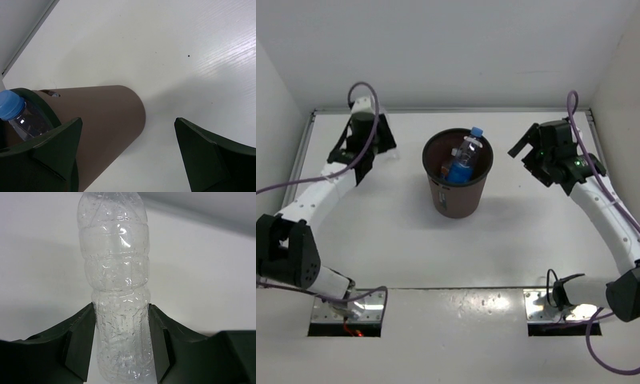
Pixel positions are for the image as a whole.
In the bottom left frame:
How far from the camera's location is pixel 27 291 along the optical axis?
0.32m

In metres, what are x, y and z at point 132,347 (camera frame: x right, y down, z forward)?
(0.003, 0.056, 0.148)

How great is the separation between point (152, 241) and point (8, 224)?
328mm

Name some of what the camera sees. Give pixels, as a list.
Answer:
- plain clear plastic bottle [116, 268]

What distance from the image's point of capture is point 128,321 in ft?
0.49

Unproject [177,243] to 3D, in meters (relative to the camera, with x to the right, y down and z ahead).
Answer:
(0.129, -0.120, 0.423)

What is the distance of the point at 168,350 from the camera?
0.243 feet

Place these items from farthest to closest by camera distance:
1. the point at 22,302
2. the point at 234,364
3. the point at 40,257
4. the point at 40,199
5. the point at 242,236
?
the point at 242,236
the point at 40,199
the point at 40,257
the point at 22,302
the point at 234,364

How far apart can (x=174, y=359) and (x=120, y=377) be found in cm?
9.8

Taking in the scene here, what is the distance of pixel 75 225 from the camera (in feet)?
1.20

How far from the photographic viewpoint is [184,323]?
1.249 ft

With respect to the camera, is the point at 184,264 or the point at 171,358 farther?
the point at 184,264

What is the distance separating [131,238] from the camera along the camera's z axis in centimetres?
14.4

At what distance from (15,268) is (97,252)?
26.9 cm

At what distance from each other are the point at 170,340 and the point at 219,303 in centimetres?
41.1

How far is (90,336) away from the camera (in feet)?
0.42

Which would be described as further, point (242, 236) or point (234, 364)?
point (242, 236)

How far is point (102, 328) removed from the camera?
0.490 ft
